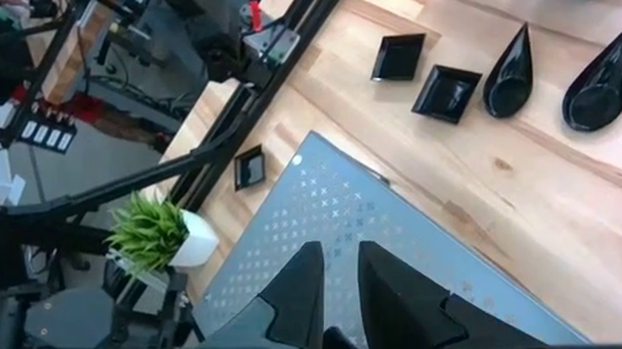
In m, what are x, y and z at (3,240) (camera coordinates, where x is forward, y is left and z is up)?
(0.550, 0.415, -0.090)

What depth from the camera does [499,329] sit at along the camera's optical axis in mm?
63

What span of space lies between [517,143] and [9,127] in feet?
5.66

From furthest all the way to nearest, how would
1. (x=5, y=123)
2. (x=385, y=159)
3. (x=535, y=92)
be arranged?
(x=5, y=123)
(x=385, y=159)
(x=535, y=92)

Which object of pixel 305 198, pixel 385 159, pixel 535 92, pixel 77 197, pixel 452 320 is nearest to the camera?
pixel 452 320

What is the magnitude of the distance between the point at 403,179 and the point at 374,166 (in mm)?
46

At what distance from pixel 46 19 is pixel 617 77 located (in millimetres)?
1710

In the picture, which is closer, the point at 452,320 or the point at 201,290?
the point at 452,320

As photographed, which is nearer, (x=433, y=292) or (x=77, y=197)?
(x=433, y=292)

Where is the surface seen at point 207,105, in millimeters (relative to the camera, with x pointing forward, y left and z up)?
(792, 195, 130)

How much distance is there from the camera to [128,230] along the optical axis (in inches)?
22.75

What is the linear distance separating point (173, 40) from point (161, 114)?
106.3 cm

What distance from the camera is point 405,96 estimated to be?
20.78 inches

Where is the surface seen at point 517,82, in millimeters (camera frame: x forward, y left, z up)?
(432, -213, 95)

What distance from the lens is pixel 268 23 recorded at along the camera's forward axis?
0.71 meters

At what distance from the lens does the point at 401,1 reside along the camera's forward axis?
0.57 m

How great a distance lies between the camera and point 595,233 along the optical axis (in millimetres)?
361

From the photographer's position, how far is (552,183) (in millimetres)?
394

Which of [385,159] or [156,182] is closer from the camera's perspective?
[385,159]

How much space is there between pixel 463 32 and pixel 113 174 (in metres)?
2.61

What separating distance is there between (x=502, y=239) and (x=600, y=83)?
0.17 metres

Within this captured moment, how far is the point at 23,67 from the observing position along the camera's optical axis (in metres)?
1.53

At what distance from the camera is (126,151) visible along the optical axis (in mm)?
2639
